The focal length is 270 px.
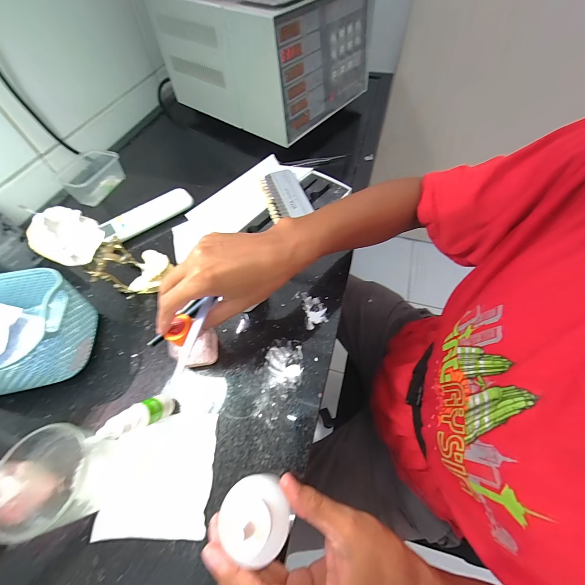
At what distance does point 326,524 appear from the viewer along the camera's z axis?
19.8 centimetres

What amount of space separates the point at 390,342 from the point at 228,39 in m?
0.65

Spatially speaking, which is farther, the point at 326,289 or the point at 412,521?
the point at 412,521

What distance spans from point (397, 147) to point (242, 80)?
0.75 metres

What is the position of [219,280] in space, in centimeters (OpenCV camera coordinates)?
(-6.3, -1.0, 22.9)

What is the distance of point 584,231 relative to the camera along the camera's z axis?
201 millimetres

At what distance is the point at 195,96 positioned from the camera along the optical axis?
63.1 centimetres

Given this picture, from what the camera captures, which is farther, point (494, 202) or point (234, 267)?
point (494, 202)

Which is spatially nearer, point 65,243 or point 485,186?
point 485,186

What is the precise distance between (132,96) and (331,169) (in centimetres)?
61.2

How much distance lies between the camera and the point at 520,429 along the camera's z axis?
200 millimetres

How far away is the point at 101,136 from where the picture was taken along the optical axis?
802mm

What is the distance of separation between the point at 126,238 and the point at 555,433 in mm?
536

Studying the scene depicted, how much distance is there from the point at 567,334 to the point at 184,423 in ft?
1.14

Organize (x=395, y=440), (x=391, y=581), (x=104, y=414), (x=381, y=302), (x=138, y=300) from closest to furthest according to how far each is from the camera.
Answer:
(x=391, y=581) → (x=104, y=414) → (x=138, y=300) → (x=395, y=440) → (x=381, y=302)

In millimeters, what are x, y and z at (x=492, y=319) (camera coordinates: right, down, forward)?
(186, 25, 251)

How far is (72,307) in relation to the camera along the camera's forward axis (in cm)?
30.9

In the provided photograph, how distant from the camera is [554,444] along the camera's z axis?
17.9cm

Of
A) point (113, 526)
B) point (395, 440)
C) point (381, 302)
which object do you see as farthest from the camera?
point (381, 302)

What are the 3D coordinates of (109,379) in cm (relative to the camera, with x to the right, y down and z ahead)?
(-22.1, 10.5, 32.4)

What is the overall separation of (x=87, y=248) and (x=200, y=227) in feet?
0.56

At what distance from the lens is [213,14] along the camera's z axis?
450 mm

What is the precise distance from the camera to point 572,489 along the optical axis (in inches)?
6.68
